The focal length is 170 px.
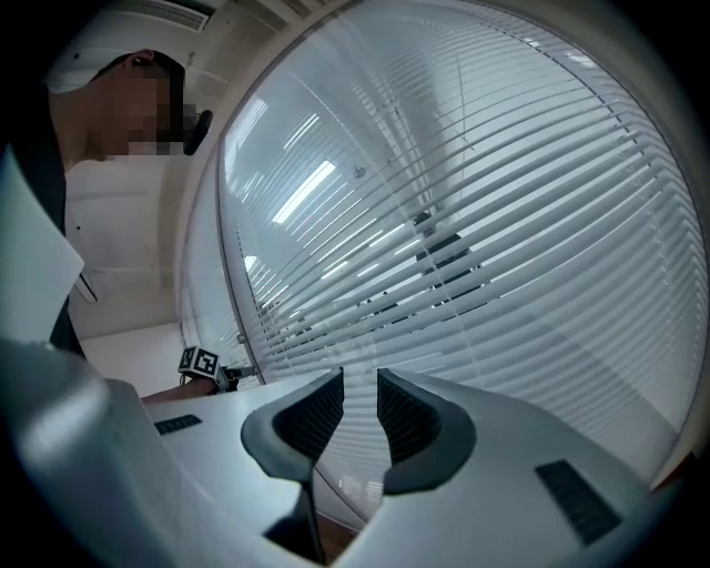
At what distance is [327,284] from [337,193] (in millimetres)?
151

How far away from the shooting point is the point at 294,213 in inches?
11.95

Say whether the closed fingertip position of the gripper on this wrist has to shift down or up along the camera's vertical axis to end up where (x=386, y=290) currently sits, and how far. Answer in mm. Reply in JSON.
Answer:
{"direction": "up", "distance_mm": 44}

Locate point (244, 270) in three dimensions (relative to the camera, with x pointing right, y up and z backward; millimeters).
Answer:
(-313, 38, -419)

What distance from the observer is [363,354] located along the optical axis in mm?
257

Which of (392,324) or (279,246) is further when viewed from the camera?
(279,246)

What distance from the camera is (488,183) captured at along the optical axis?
147 mm

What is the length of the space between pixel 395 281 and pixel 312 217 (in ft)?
0.604

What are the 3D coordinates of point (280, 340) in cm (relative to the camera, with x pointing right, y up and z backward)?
(-17.9, -13.2, -36.3)

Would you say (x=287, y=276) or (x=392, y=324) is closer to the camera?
(x=392, y=324)

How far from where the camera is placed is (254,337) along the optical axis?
41.7 centimetres

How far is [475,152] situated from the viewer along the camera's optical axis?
0.148 meters

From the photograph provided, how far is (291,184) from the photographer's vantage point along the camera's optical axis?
30.3 centimetres

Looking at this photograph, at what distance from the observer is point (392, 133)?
0.632 ft

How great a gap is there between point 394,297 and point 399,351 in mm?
78

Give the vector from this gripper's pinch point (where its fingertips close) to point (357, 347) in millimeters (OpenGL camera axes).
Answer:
(10, -51, -154)

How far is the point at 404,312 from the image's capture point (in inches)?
8.53

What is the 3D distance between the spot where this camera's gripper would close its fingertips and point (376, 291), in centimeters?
14.0

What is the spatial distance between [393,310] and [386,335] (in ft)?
0.131

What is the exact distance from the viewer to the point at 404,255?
0.211m

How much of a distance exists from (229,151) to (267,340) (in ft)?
2.512

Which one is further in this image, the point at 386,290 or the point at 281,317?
the point at 281,317

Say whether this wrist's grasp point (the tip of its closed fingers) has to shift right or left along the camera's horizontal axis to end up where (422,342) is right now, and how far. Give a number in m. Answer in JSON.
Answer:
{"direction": "right", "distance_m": 0.095}

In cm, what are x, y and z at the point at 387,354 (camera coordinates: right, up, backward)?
(4.7, -10.5, -23.5)

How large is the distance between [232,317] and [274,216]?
370 mm
